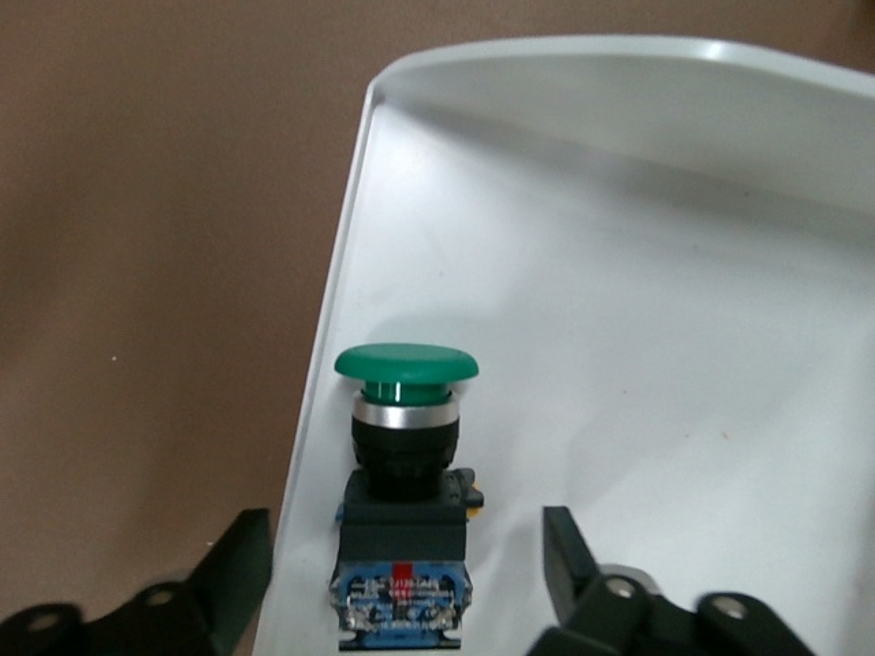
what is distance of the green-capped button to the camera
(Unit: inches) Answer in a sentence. That's 5.0 inches.
